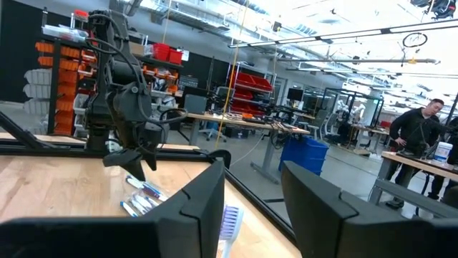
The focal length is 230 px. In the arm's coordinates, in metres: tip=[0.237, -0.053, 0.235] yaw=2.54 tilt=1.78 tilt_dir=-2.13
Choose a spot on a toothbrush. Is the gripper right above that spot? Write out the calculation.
Toothbrush: at (124, 205)
Where the gripper would land: below the picture
Error right in the picture ≈ -0.188 m
Error up in the picture ≈ 0.330 m
Picture right, in the arm's axes = (cos(yaw), sin(yaw)) = (cos(2.54), sin(2.54)) = (-0.824, 0.566)
Picture up, in the arm's axes = (-sin(yaw), cos(yaw)) = (-0.566, -0.824)
Move = error right × picture right + error up × picture up = -0.188 × (-0.824, 0.566) + 0.330 × (-0.566, -0.824) = (-0.032, -0.378) m
New position = tip + move = (0.237, -0.053) + (-0.032, -0.378) = (0.205, -0.431) m
Length of the move = √((-0.032)² + (-0.378)²) = 0.379 m
Lined up (within 0.02 m)? 0.379 ≥ 0.02, so no
